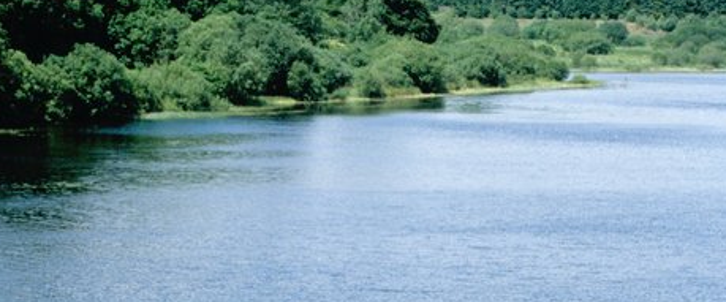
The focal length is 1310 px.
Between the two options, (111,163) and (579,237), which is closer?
(579,237)

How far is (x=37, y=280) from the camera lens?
136 ft

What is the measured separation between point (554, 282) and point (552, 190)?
2377 cm

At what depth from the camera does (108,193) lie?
61.3 m

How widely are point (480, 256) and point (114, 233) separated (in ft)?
47.5

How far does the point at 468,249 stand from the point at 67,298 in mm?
16156

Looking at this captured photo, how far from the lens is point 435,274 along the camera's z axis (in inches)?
1717

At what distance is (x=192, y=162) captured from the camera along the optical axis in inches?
2975

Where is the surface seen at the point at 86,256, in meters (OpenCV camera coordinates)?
(-9.78, 3.74, 45.85)

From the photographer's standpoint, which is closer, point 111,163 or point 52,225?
point 52,225

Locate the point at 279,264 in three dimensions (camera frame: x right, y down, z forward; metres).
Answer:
(-2.88, 3.90, 44.68)

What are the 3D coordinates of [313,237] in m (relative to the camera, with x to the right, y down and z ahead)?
(-1.91, 3.38, 50.66)

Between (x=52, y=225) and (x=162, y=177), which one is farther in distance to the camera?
(x=162, y=177)

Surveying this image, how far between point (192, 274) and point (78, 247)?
661 cm

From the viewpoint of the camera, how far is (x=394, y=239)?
167 ft

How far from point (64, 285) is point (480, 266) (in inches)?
556

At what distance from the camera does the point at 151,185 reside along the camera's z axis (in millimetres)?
64477

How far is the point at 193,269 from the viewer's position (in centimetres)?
4393

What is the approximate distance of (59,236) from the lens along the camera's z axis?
49.6 metres

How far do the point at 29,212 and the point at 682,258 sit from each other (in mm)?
26729

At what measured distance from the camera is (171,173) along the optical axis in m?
69.9
